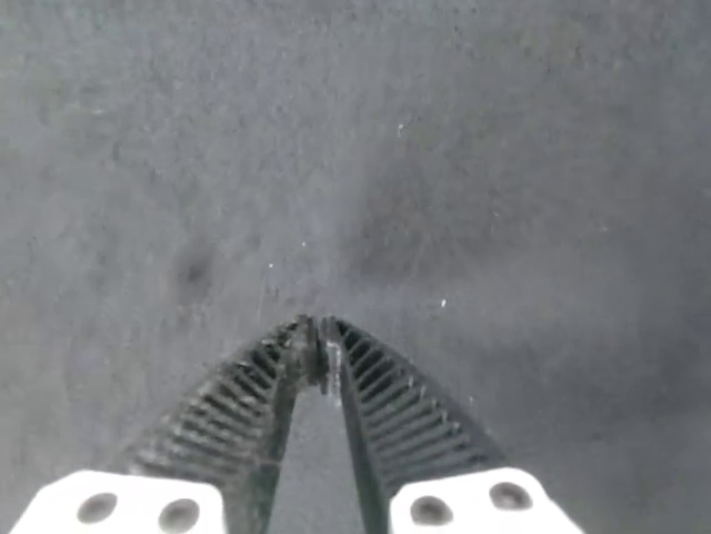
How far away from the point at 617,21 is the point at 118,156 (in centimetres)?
12.6

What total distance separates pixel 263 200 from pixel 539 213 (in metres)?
0.072

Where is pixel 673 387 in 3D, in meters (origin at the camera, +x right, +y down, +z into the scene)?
(0.094, 0.037, 0.147)

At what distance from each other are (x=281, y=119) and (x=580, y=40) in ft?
0.240

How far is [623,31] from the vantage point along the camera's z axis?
117 millimetres

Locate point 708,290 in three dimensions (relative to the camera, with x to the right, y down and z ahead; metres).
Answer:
(0.097, 0.009, 0.136)

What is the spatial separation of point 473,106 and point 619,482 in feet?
0.411

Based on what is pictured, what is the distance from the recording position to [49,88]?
0.417 feet

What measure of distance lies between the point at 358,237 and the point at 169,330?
0.206ft

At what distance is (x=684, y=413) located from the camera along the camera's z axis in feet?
0.490

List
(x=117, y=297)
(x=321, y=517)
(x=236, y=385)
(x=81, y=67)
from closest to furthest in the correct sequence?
(x=236, y=385)
(x=81, y=67)
(x=117, y=297)
(x=321, y=517)

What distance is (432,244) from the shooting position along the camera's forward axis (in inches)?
5.35

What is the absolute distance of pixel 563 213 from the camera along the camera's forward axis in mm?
131

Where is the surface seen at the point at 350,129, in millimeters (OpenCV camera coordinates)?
(0, -33, 127)

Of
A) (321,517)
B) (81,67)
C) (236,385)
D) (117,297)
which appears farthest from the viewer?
(321,517)

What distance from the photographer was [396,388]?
0.101 m

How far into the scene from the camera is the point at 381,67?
122mm

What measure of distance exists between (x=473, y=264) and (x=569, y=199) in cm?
2.9

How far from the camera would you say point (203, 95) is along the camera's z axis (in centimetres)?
12.6

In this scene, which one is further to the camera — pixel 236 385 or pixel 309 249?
pixel 309 249

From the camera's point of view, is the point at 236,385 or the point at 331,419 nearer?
the point at 236,385

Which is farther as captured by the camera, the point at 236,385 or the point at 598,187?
the point at 598,187

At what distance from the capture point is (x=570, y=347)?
0.472 feet
